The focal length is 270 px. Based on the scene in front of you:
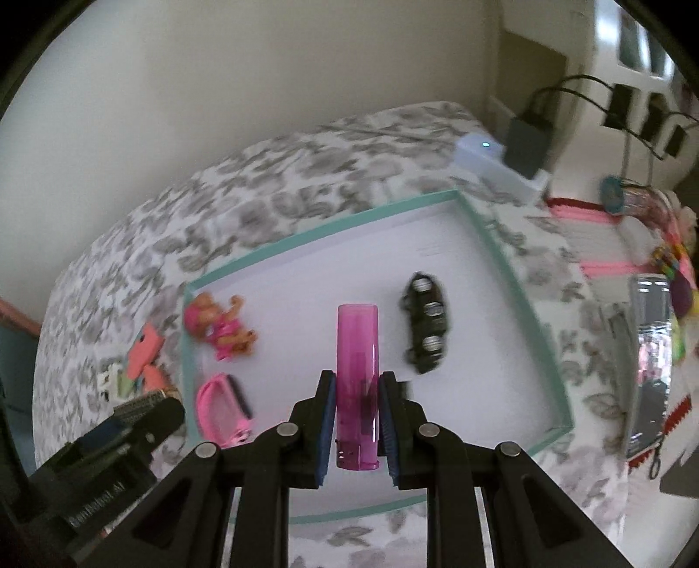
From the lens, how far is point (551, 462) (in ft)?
0.48

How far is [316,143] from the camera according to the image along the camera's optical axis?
343 millimetres

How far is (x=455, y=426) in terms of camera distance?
17.5 cm

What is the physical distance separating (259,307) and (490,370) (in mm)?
211

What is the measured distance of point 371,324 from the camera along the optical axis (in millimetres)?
123

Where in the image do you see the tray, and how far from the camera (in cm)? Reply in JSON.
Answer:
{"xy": [501, 258], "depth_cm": 19.6}

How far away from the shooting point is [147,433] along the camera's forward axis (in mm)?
91

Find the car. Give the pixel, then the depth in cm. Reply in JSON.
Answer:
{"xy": [426, 323], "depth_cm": 18.0}

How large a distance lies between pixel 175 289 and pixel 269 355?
17.5 centimetres

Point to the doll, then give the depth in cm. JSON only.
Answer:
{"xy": [221, 328], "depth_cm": 21.4}

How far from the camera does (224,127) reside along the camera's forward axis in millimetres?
366

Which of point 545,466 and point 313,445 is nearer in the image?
point 313,445

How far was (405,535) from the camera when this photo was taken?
0.15m

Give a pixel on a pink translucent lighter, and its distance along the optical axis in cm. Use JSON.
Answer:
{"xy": [356, 376], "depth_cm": 11.8}

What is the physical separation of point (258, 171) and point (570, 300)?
1.385 ft

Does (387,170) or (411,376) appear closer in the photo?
(411,376)

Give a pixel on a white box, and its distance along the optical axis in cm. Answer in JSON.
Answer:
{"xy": [494, 168], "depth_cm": 24.3}

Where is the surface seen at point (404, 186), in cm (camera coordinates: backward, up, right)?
(-27.4, 13.5, 5.5)

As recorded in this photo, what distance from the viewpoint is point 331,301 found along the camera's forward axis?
234 mm

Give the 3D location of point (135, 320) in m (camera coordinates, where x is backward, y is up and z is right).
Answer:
(-0.285, -0.017, -0.306)

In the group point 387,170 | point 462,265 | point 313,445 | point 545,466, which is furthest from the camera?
point 387,170

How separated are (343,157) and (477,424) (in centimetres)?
33.7
